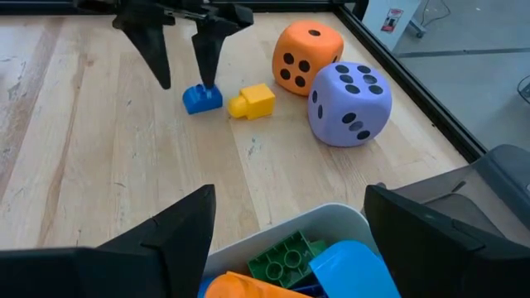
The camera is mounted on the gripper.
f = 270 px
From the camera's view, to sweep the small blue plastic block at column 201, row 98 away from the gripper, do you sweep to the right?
No
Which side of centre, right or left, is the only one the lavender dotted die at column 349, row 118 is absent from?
Left
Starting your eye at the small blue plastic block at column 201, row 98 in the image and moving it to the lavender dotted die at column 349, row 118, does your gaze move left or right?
Right
